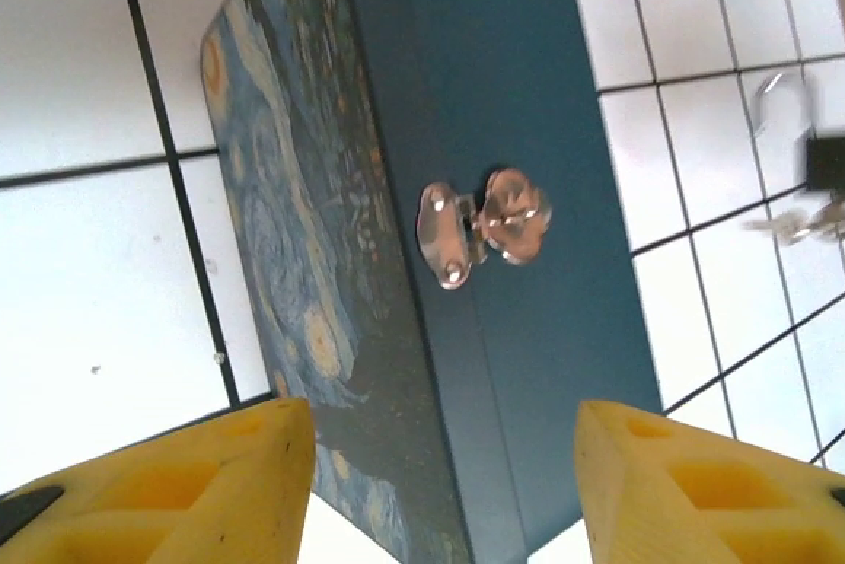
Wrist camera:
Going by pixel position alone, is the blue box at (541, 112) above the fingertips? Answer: Yes.
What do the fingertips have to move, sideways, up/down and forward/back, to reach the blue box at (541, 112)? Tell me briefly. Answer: It's 3 centimeters to the right, 3 centimeters up and 8 centimeters forward.
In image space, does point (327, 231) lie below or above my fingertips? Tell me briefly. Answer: In the 2D image, point (327, 231) is above the fingertips.
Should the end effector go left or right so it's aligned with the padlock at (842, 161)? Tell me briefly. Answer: Right, as far as I can tell.
